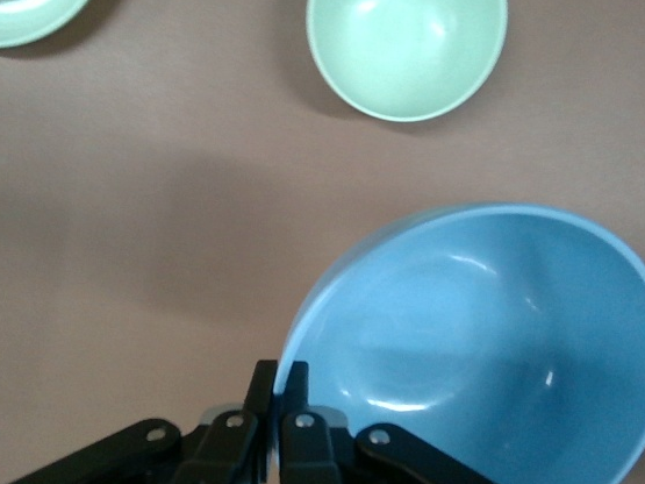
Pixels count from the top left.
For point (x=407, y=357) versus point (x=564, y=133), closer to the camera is point (x=407, y=357).
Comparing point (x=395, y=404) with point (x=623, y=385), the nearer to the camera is point (x=623, y=385).
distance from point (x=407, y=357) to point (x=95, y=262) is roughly 0.302 metres
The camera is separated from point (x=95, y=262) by 0.385 metres.
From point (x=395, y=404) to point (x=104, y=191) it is 0.299 metres.
